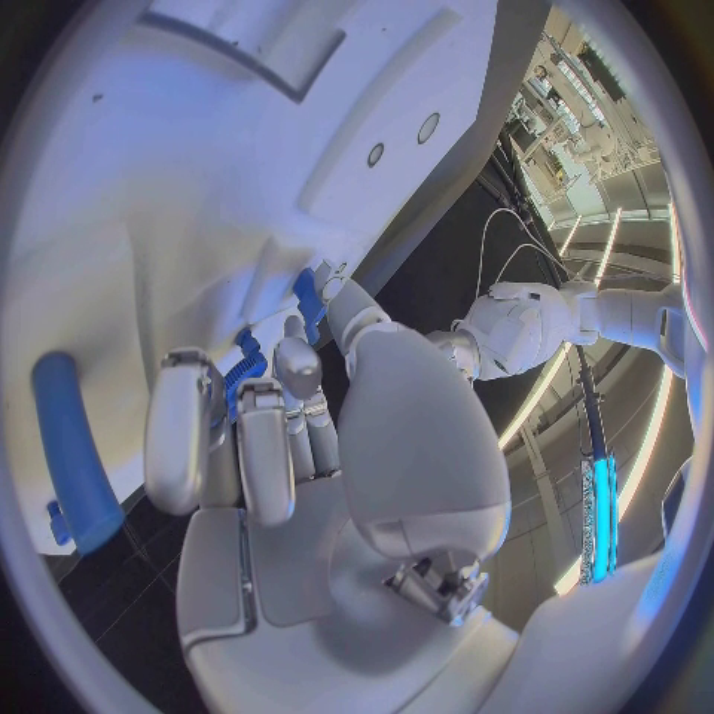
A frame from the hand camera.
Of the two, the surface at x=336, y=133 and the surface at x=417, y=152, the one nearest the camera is the surface at x=336, y=133.
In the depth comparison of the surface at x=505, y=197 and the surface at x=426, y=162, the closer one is the surface at x=426, y=162.
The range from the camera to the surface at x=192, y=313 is 0.08 metres.
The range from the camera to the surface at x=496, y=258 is 0.52 metres.
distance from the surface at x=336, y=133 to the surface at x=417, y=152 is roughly 0.08 metres
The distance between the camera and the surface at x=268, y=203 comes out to 0.07 metres.
